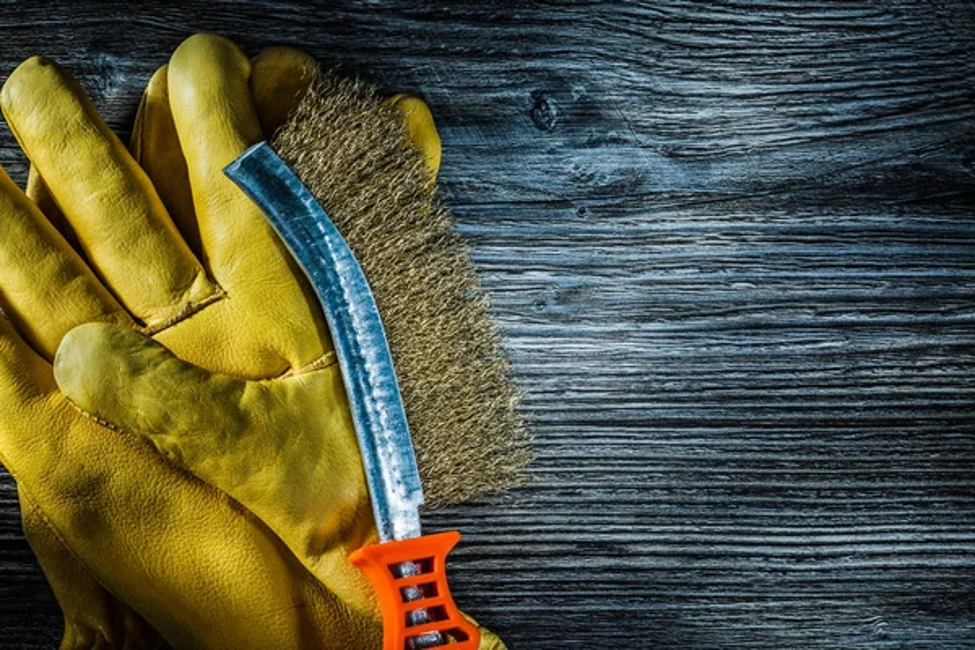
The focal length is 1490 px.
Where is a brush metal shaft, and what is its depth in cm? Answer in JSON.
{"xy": [345, 335], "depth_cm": 50.4}
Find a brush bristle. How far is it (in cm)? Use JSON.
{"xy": [413, 286], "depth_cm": 52.2}
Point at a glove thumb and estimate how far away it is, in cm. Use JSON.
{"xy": [148, 390], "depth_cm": 47.7}
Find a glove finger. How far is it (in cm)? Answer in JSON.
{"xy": [218, 145], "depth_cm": 51.0}
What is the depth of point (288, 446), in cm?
49.7
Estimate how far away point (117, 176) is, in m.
0.508
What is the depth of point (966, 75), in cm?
57.1
